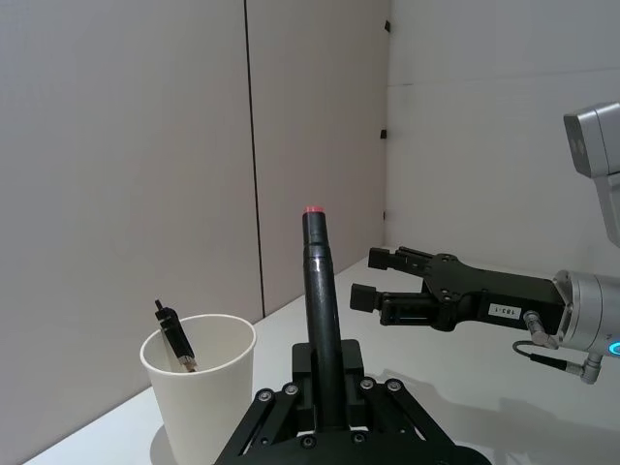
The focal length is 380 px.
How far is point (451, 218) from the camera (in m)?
0.76
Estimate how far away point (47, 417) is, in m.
0.34
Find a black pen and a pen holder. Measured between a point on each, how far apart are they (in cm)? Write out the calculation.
Black pen: at (167, 315), depth ≈ 31.7 cm
Pen holder: at (203, 404), depth ≈ 27.4 cm
Offset across the image ≈ 6.9 cm
Depth offset = 31.7 - 27.4 = 4.3 cm
Distance = sqrt(offset across the image^2 + depth offset^2) = sqrt(6.9^2 + 4.3^2) = 8.1 cm
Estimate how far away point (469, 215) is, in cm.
73.5
